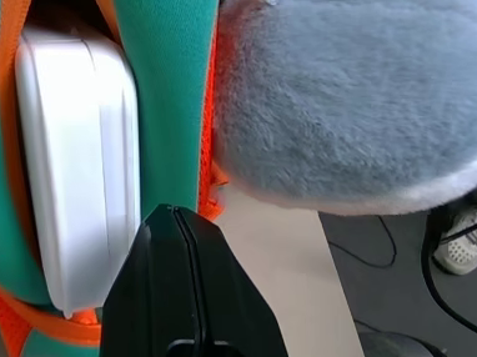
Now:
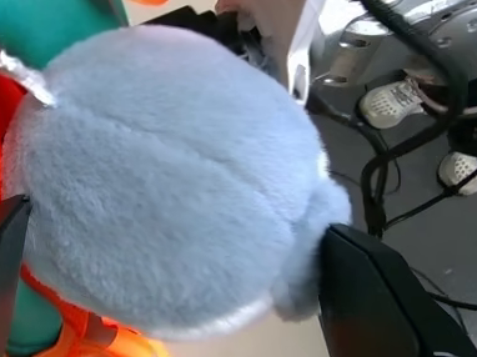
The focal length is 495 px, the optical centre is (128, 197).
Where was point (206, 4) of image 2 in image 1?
hidden
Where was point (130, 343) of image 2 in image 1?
hidden
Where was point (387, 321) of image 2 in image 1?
on the gripper
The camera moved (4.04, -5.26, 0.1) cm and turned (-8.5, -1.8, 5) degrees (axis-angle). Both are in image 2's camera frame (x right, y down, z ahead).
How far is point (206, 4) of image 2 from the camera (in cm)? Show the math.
Match in image 1: hidden, so can't triangulate
Depth by eye ≈ 47.6 cm
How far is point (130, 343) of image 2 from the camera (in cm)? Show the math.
Match in image 1: hidden, so can't triangulate
Depth by eye ≈ 24.7 cm
